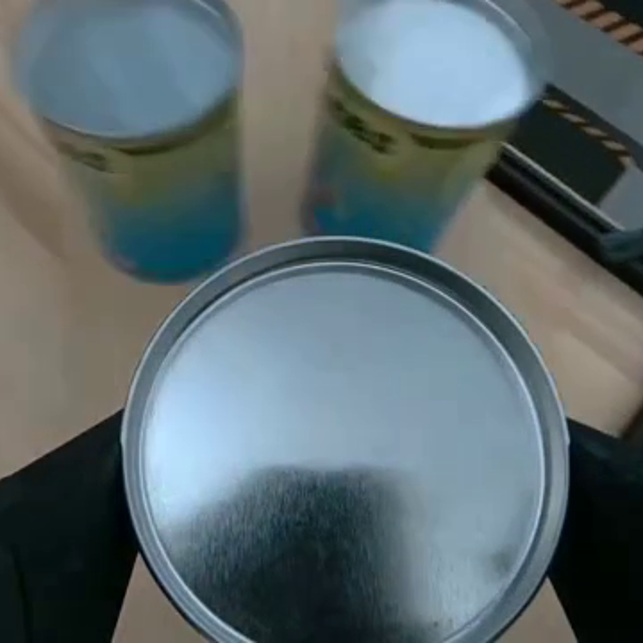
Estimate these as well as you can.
Measure the sideways offset of the neighbour can at (438,72) from the jaws. Tell me briefly.
Answer: 1.5 in to the right, more or less.
Forward distance along the gripper's pointing direction, fingertips to the neighbour can at (438,72)? Tell me briefly.
Answer: Approx. 3.9 in.
wrist cam: the neighbour can at (438,72) above or below the jaws' center line, how far
Tell me briefly.
Answer: Approximately 2.6 in up.
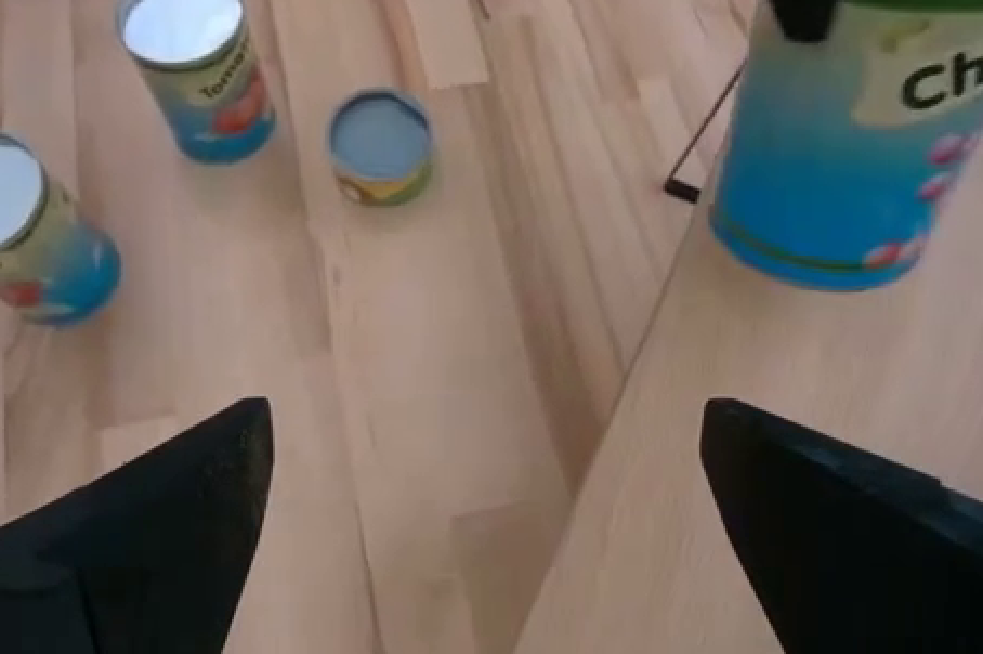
Measure the sideways offset of the blue-labelled can at (867,105) from the jaws. Tell me briefly.
Answer: 4.1 in to the right, more or less.
Forward distance along the gripper's pointing direction, fingertips to the blue-labelled can at (867,105)? Tell me briefly.
Answer: Approx. 3.9 in.
wrist cam: the blue-labelled can at (867,105) above or below the jaws' center line, how far
Tell me briefly.
Answer: Approximately 1.6 in up.
